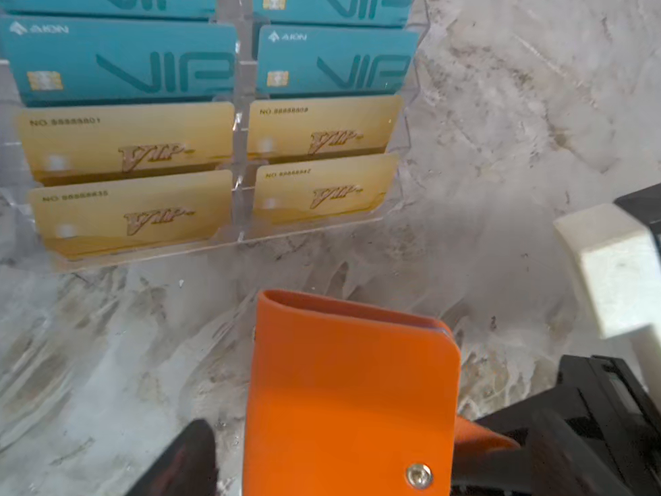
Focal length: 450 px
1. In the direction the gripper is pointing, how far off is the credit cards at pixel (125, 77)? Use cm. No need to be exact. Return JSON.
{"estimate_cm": 14}
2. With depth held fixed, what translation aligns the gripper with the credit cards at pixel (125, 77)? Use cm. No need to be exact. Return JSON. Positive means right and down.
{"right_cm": -10, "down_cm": -4}
